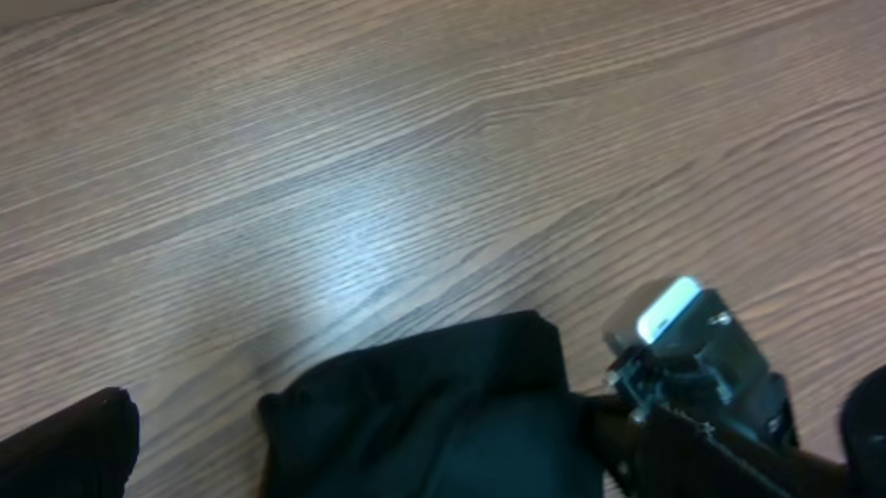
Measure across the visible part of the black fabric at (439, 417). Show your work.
Real size ≈ 19.2 cm
Edge pixels: (262, 417), (577, 417)
Size in the image = 577 - 262 = 315 px
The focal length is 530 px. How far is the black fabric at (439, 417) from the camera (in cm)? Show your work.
Depth = focal length · real size / size in the image = 530 · 19.2 / 315 = 32.3 cm
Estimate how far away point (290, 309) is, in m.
0.36
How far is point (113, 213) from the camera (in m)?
0.35
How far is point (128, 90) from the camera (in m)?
0.36
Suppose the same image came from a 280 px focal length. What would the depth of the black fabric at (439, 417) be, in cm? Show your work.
Depth = focal length · real size / size in the image = 280 · 19.2 / 315 = 17.1 cm
